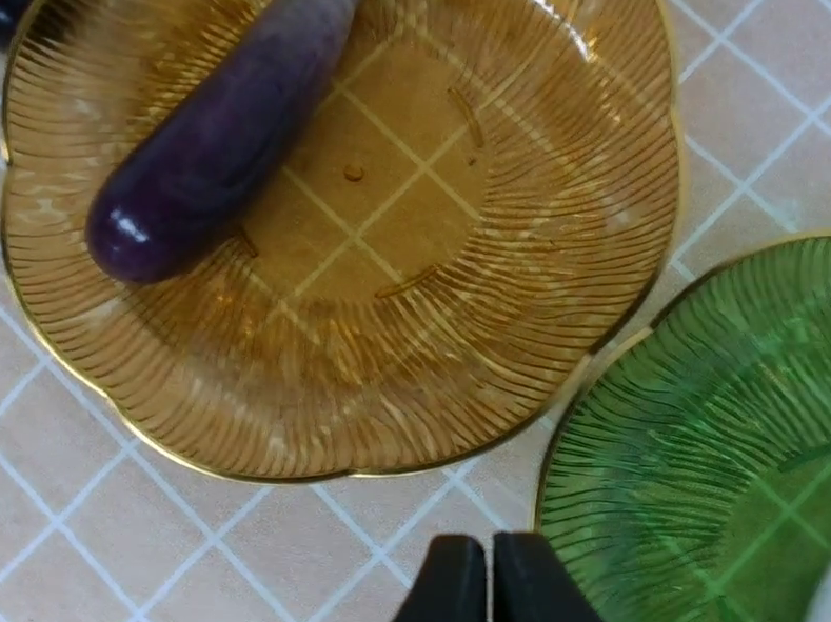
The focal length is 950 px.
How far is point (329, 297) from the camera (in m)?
0.373
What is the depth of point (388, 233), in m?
0.377
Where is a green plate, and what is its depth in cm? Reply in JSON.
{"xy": [698, 532], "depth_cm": 35.4}
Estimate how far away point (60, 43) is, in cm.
36.6
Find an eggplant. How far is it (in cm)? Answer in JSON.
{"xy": [178, 189], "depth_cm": 33.7}
